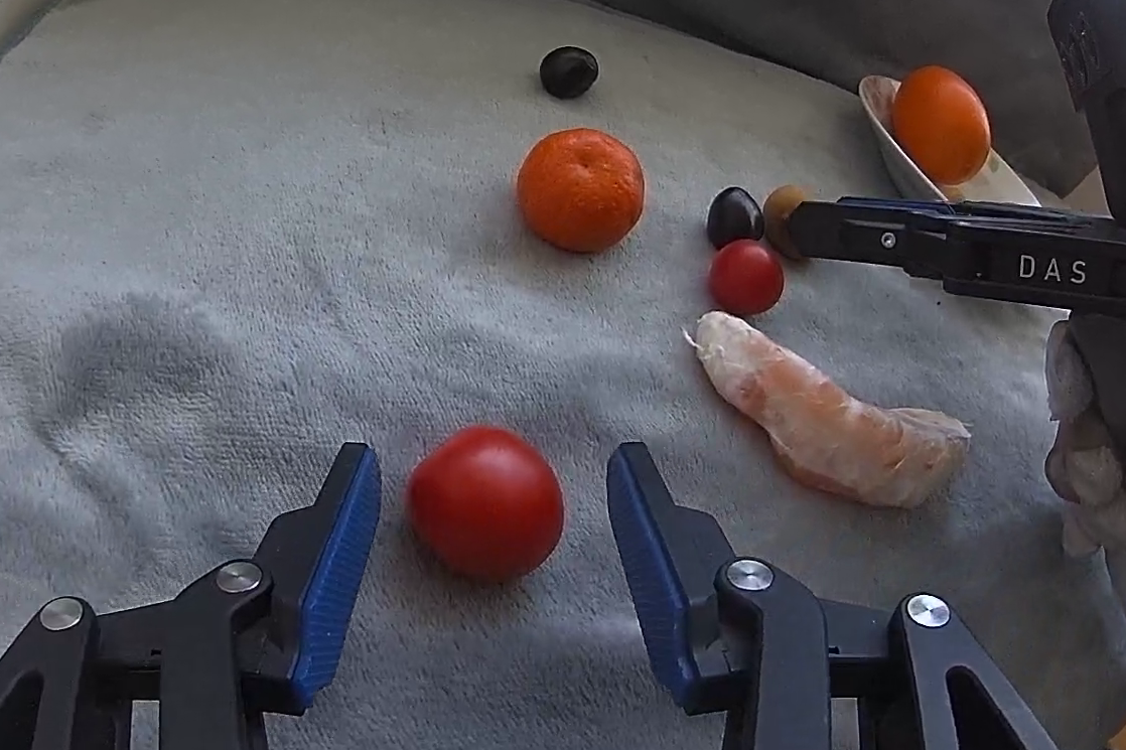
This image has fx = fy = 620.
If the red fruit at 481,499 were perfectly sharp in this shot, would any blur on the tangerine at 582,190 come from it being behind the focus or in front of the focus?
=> behind the focus
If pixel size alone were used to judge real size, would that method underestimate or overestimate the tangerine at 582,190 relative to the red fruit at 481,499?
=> underestimate
